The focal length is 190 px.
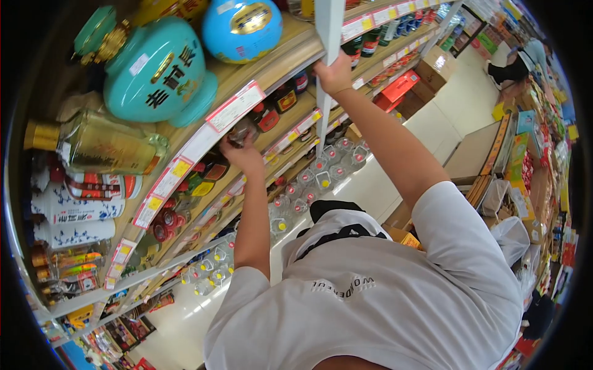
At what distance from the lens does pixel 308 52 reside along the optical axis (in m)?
0.25

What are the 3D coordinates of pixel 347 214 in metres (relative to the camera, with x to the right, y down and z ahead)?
(0.157, 0.085, 0.555)

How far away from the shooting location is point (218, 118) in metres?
0.25

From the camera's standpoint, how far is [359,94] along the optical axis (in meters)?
0.32

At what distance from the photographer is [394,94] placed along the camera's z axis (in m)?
0.91

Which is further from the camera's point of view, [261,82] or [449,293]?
[261,82]

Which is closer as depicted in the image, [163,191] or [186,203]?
[163,191]

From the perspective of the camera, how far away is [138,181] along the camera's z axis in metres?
0.24

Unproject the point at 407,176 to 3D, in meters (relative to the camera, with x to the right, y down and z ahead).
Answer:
(0.176, -0.016, 0.260)

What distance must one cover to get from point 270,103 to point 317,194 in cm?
98.0

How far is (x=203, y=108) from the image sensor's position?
9.28 inches

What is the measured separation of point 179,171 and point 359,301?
0.33m

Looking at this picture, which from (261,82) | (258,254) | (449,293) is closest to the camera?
(449,293)

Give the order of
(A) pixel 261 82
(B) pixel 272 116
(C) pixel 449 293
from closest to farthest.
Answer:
(C) pixel 449 293
(A) pixel 261 82
(B) pixel 272 116

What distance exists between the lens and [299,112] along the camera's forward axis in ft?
1.75

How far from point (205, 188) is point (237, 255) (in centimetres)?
22.0

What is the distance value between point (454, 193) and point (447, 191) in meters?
0.01

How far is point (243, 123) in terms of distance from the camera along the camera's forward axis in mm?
459

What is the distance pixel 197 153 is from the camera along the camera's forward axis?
0.27 m

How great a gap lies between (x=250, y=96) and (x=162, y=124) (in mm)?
166

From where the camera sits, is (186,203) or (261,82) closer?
(261,82)

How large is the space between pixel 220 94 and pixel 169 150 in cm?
11.9

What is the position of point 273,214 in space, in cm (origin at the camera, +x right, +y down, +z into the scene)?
(-15.6, 20.4, 135.3)
